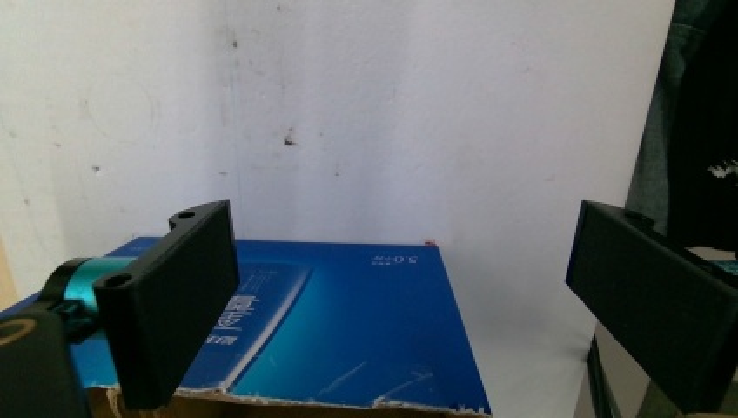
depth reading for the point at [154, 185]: 30 cm
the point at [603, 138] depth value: 28 cm
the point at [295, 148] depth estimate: 29 cm
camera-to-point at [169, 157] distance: 29 cm
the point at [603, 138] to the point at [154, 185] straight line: 35 cm
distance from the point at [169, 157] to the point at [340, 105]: 14 cm
